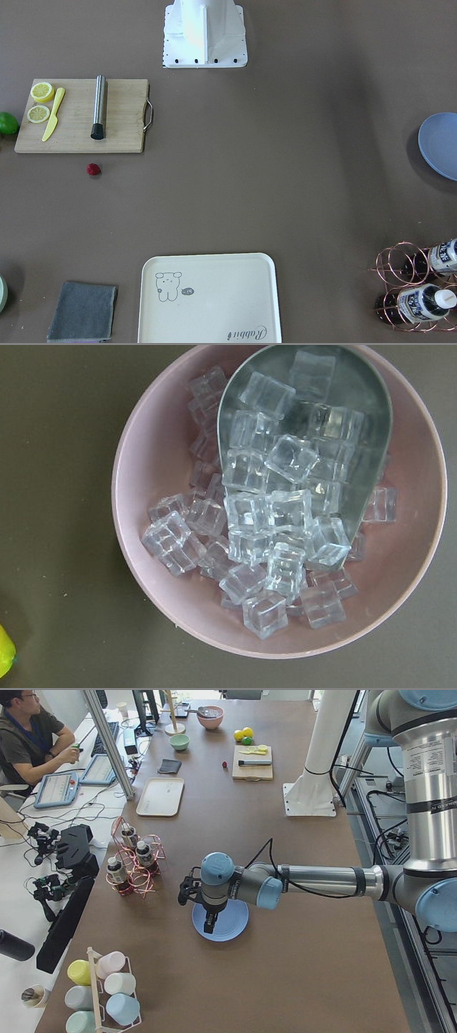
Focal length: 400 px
[INFO] closer: the point at (38, 547) or the point at (260, 581): The point at (260, 581)
[INFO] closer: the point at (418, 631) or the metal scoop at (371, 407): The metal scoop at (371, 407)
[INFO] closer: the point at (338, 556) or the point at (391, 686): The point at (338, 556)
[INFO] closer: the point at (264, 434) or the point at (33, 494): The point at (264, 434)
[INFO] the point at (391, 686) to the metal scoop at (371, 407) dist: 252 mm
